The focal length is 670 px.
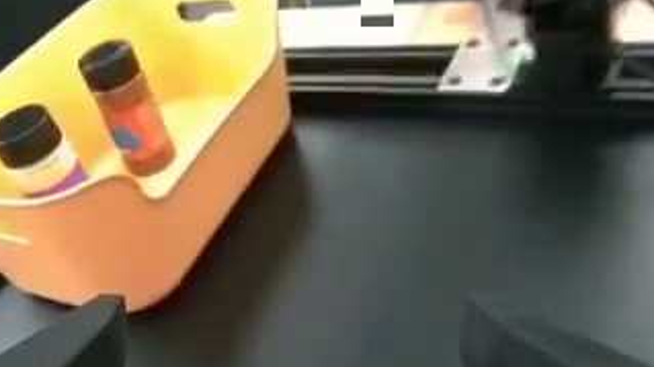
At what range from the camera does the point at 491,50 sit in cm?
53.7

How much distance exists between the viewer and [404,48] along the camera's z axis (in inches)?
22.73

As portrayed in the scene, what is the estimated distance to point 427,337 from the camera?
1.199ft

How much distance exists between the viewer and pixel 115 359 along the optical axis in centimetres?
9.4

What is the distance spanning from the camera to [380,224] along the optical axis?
0.440 m

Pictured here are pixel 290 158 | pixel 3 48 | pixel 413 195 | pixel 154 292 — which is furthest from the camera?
pixel 3 48

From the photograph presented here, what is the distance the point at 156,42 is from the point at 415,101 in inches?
9.07

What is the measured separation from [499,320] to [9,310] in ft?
1.449

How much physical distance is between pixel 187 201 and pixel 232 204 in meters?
0.063

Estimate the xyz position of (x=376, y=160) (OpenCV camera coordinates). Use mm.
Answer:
(34, -16, 492)

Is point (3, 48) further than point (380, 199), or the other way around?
point (3, 48)

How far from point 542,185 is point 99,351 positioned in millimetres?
389

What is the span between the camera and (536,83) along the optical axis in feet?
1.599

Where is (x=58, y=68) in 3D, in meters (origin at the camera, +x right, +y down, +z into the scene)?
(-0.215, -0.092, 0.509)

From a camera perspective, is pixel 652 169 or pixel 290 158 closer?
pixel 652 169

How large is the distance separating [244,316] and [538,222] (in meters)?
0.184

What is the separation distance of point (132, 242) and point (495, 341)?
31.2cm

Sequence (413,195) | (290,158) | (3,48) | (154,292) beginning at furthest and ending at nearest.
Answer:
(3,48)
(290,158)
(413,195)
(154,292)

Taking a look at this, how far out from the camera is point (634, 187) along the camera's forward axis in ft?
1.380

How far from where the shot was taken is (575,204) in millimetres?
420

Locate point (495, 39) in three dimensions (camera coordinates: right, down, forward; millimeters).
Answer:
(129, -112, 546)

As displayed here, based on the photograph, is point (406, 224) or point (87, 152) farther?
point (87, 152)

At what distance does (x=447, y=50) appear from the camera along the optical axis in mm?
563
